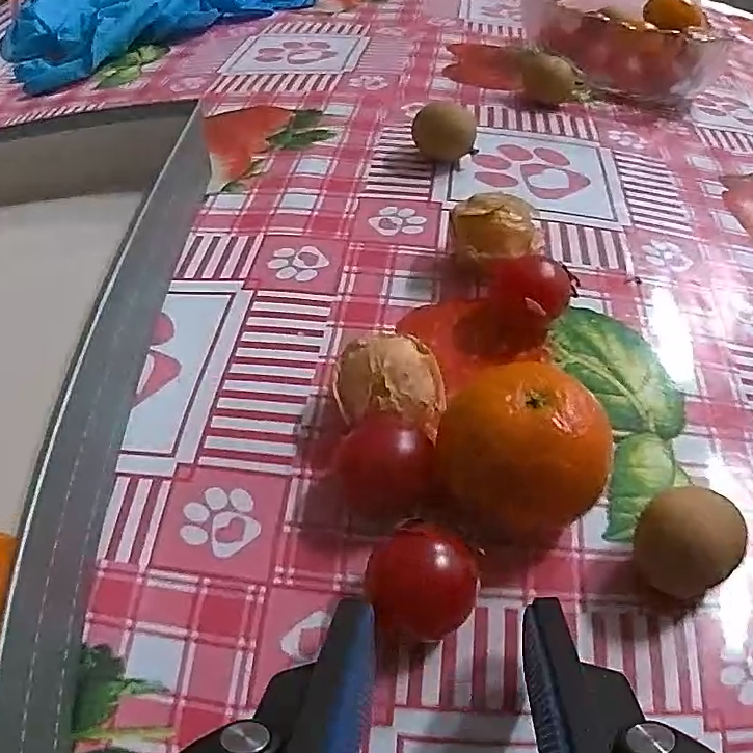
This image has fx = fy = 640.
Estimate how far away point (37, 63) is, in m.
0.29
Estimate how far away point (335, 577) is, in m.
0.14
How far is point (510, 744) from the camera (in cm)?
12.1
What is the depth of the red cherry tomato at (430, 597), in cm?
13.0
